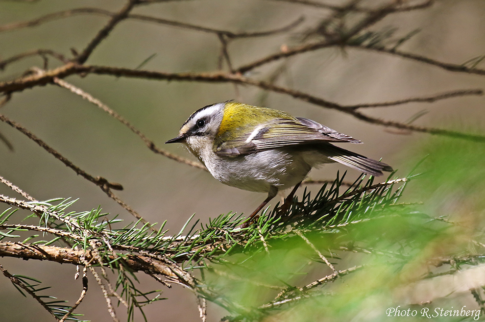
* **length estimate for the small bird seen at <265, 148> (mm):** 89
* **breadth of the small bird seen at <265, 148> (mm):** 46
